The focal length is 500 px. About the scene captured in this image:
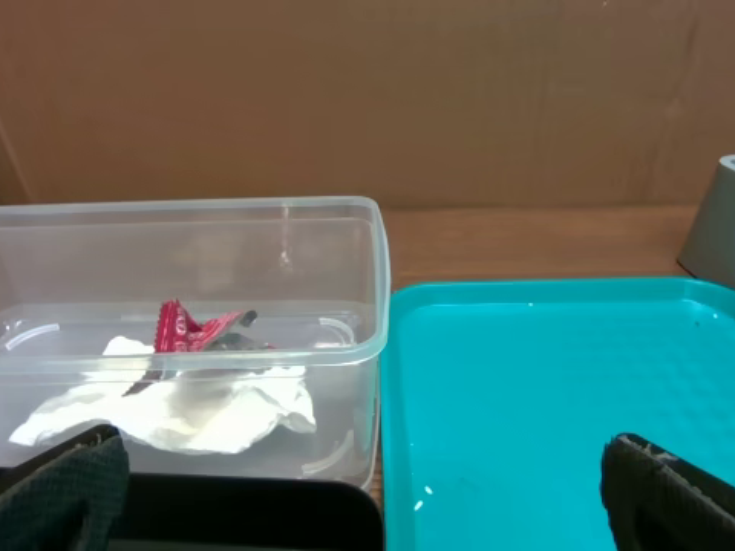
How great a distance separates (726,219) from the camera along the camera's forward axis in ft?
1.393

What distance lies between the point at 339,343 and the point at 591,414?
183mm

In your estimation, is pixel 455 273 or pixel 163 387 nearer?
pixel 163 387

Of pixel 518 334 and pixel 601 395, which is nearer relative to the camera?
pixel 601 395

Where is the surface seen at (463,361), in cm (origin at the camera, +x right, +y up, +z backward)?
(7.0, -6.4, -36.6)

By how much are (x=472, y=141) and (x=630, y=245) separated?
20.4cm

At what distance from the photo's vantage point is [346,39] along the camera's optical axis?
51.8 cm

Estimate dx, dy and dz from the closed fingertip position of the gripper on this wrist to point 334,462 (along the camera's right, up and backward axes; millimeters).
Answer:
(-18, -74, -190)

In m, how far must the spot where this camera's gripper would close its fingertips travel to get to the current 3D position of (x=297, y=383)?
0.167

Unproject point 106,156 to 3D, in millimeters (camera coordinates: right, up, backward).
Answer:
(-317, 144, -601)

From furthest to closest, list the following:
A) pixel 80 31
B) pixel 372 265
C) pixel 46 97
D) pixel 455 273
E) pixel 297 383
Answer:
pixel 46 97 → pixel 80 31 → pixel 455 273 → pixel 372 265 → pixel 297 383

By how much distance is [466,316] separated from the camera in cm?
41.6

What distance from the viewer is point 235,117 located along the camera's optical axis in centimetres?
56.6

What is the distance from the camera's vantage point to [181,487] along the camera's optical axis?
0.757ft

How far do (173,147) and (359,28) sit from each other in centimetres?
25.6

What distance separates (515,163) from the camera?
22.94 inches

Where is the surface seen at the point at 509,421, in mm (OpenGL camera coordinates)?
(90, -93, -315)

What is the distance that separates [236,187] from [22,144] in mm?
264

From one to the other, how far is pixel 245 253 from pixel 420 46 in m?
0.299

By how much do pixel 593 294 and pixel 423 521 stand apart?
0.260 m

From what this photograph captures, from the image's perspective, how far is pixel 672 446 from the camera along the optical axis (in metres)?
0.293

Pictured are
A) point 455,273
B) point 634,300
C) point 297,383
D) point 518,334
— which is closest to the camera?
point 297,383

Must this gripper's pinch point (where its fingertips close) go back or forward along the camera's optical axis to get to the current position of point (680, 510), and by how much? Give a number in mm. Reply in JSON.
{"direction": "back", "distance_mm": 22}

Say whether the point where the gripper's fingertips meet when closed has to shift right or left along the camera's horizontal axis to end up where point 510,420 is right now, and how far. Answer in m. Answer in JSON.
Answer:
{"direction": "right", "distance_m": 0.092}

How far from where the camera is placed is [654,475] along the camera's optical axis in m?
0.079

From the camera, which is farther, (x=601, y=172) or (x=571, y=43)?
(x=601, y=172)

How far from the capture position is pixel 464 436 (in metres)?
0.305
